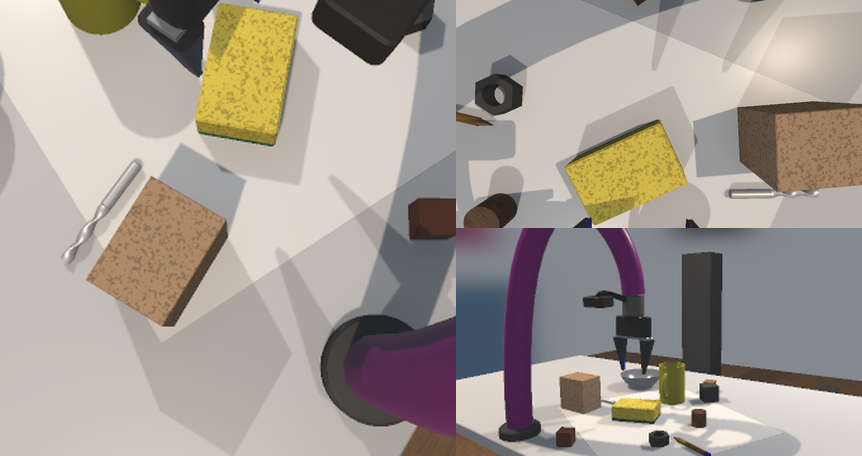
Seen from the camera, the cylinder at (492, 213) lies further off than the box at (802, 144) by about 2.2 in.
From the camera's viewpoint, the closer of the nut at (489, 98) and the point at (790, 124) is the point at (790, 124).
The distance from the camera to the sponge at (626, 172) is 9.8 in.
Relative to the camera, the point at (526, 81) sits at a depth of 10.8 in.
